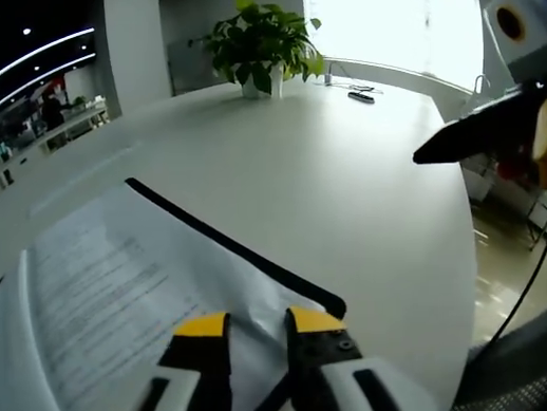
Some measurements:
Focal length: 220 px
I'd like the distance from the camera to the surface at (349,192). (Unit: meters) 0.23 m.
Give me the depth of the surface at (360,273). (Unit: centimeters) 15 cm.
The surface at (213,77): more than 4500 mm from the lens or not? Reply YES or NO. NO.
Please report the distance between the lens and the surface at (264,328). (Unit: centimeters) 11 cm.
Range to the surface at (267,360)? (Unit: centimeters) 9 cm.
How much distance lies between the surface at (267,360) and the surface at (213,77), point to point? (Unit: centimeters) 315 cm.
